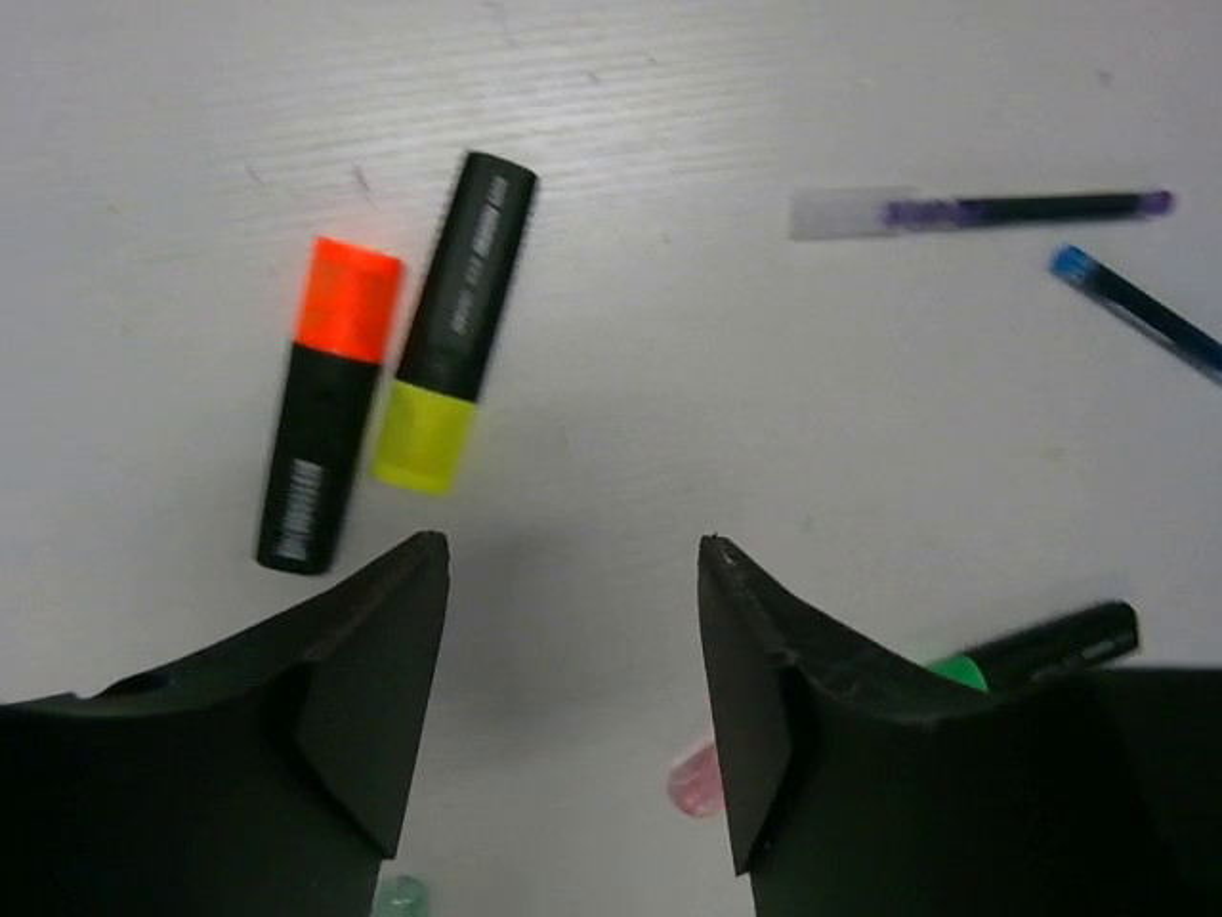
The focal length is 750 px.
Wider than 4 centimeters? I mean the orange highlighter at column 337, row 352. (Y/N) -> N
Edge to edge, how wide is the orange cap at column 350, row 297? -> 2.5 centimeters
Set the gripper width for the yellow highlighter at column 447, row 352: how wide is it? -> 2.4 centimeters
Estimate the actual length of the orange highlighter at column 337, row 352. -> 10.3 centimeters
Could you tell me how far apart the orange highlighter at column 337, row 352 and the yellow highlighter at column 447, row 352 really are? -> 3.3 centimeters
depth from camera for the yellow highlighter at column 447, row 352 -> 23.0 centimeters
